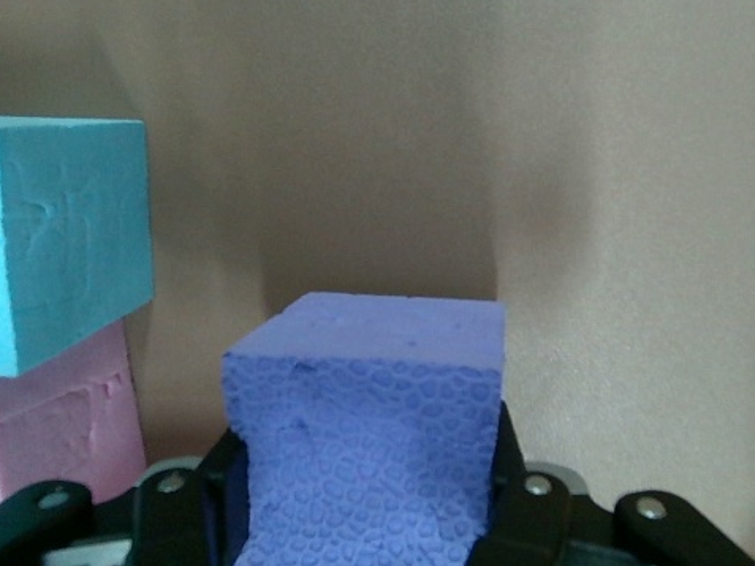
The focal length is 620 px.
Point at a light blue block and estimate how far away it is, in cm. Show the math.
Location: (27, 255)
Edge pixels: (28, 119), (28, 369)
Apparent size = 369 - 119 = 250 px
Actual size ≈ 6.0 cm
Depth = focal length · actual size / apparent size = 620 · 6.0 / 250 = 14.9 cm
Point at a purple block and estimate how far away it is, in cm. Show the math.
Location: (363, 397)
Edge pixels: (247, 442), (494, 442)
Apparent size = 494 - 247 = 247 px
Actual size ≈ 5.2 cm
Depth = focal length · actual size / apparent size = 620 · 5.2 / 247 = 13.1 cm
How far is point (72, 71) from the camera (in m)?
0.19
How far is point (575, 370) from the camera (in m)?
0.19
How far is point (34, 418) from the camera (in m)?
0.16
